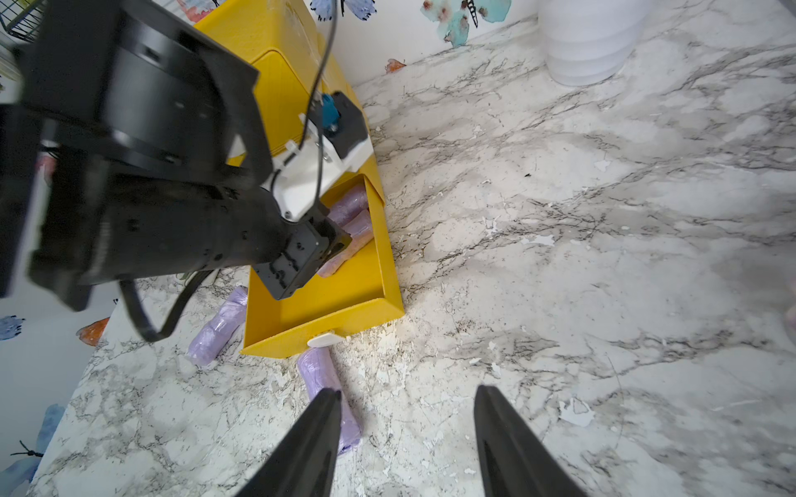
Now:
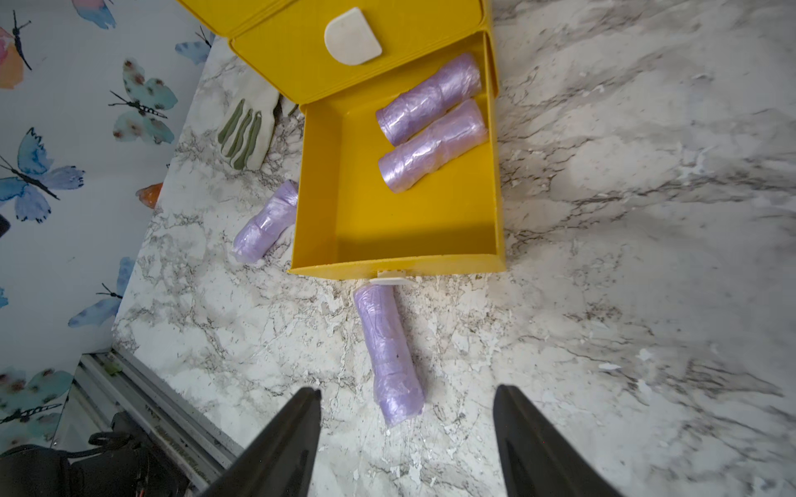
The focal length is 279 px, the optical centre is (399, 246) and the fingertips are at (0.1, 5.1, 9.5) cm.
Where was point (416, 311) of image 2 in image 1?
[348, 364]
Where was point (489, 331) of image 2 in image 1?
[401, 362]
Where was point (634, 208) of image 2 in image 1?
[469, 257]
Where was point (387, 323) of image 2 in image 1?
[324, 375]
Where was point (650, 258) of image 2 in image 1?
[483, 284]
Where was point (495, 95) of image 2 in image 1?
[383, 205]
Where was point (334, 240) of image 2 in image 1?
[280, 325]
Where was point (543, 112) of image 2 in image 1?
[413, 211]
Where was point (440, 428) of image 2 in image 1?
[375, 453]
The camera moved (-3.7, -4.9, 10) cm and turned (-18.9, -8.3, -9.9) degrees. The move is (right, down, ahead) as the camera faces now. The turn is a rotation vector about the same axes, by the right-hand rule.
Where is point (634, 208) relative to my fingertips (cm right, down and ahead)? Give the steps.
Same point in image 1: (469, 257)
Lens distortion: small
Without the rotation = (469, 257) rotated by (18.9, 8.3, 9.9) degrees = (523, 178)
Parallax in x = 523 - 634 = -111 px
Pixels from centre = 523 - 399 = 124 px
Depth = (focal length · move right - pixels from centre · move ahead) / parallax = (279 · (-3.7) - 124 · 10) / (-111) = (-1032.3 - 1240) / (-111) = -2272.3 / (-111) = 20.5 cm
Right of the camera = (x - centre x) · depth / focal length = (634 - 399) · 20.5 / 279 = 17.3 cm
Down from the camera = (y - centre y) · depth / focal length = (208 - 246) · 20.5 / 279 = -2.8 cm
From the fingertips = (right, down, depth) - fingertips = (17.3, -2.8, 20.5) - (0.1, 5.1, 9.5) = (17.2, -7.9, 11.0) cm
Is that point where the fingertips would close? no
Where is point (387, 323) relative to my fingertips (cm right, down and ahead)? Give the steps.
Same point in image 1: (324, 375)
Lens distortion: small, but non-square pixels can throw off triangulation
Depth by eye ≈ 23.9 cm
Right of the camera ≈ -1.1 cm
Down from the camera ≈ 6.1 cm
From the fingertips = (right, down, depth) - fingertips = (-1.1, 6.1, 23.9) - (0.1, 5.1, 9.5) = (-1.2, 1.0, 14.4) cm
Is that point where the fingertips would close? no
